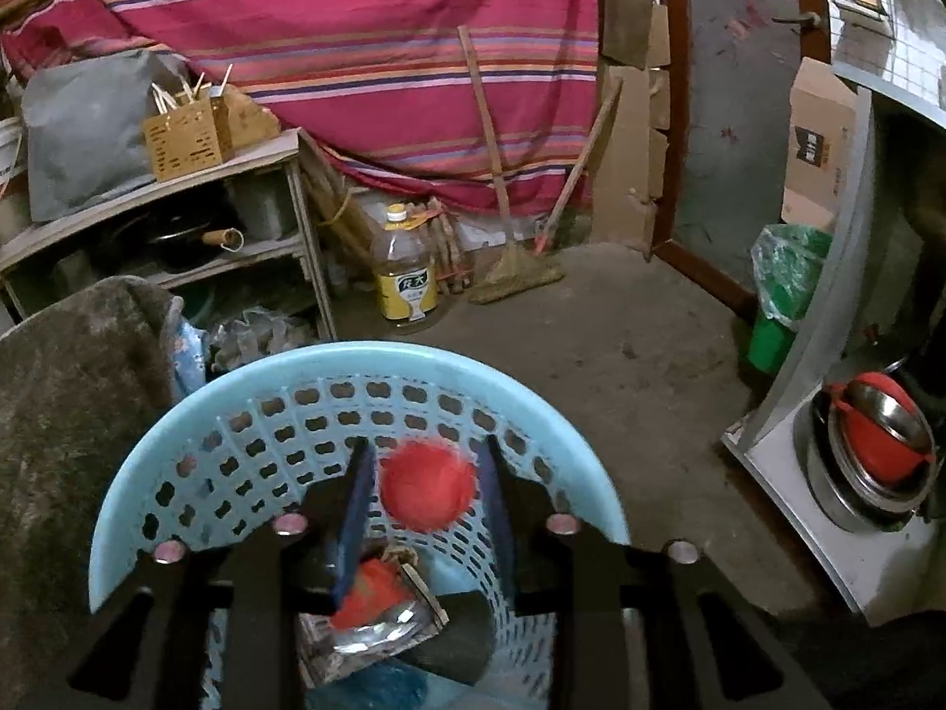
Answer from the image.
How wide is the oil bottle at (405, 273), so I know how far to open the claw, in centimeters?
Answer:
about 15.0 cm
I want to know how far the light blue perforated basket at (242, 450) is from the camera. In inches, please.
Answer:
about 9.7 in
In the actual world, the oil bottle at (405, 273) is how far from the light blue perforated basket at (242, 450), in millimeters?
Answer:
about 818 mm
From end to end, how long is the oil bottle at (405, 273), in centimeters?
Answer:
about 34.2 cm
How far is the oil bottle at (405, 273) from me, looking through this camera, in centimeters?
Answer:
about 102.4 cm
